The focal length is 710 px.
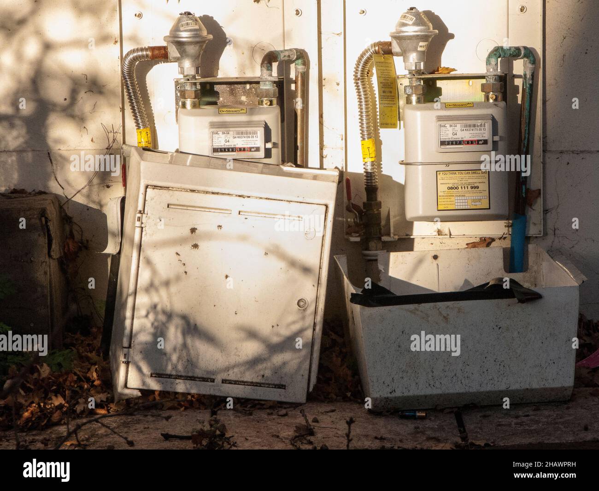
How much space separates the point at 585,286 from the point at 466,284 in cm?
94

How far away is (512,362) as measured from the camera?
374 centimetres

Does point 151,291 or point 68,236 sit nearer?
point 151,291

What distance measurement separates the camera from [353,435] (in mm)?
3490

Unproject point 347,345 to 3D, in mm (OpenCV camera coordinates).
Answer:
(306, 643, 4543)

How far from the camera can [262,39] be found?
464cm

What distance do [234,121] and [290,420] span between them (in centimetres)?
184

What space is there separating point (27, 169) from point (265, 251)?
80.1 inches

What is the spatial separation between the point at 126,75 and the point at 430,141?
77.4 inches

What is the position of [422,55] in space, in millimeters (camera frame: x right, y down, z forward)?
(755, -1165, 4328)

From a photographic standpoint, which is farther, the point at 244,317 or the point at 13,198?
the point at 13,198

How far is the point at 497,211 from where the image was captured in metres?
4.41

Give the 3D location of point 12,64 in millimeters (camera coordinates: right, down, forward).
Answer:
(-1894, -1194, 4660)

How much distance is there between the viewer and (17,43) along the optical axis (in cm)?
464

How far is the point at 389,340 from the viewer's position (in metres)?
3.72

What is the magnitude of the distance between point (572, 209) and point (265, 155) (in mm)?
2146

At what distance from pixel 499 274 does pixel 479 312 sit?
0.97 meters

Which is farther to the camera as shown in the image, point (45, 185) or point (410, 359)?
point (45, 185)

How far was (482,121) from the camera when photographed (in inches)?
168

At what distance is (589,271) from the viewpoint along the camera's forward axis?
4875 mm

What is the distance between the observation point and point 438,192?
438 centimetres
